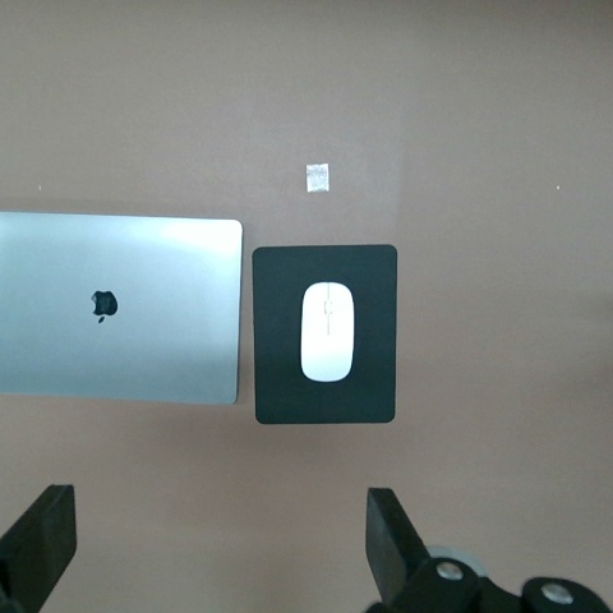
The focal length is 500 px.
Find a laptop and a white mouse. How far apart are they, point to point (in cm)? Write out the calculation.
Laptop: pixel (100, 305), depth: about 56.1 cm
White mouse: pixel (327, 331), depth: about 56.9 cm
Offset across the image: about 26.0 cm
Depth offset = 56.9 - 56.1 = 0.8 cm
Straight-line distance = sqrt(offset across the image^2 + depth offset^2) = sqrt(26.0^2 + 0.8^2) = 26.0 cm
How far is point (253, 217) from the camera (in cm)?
56.0
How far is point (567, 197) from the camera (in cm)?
54.7
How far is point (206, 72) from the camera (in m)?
0.54
